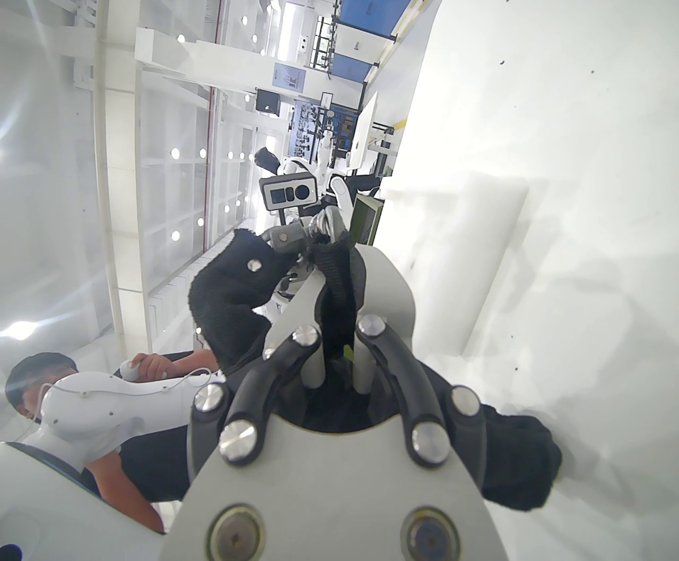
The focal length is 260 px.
Operator: In this image, which is closer: the point at column 232, row 537 or the point at column 341, row 260?
Robot: The point at column 232, row 537
Operator: Next: the point at column 218, row 27 or the point at column 551, row 175, which is closer to the camera?
Robot: The point at column 551, row 175
Operator: The point at column 312, row 320 and the point at column 338, row 84: which one is nearer to the camera?
Robot: The point at column 312, row 320
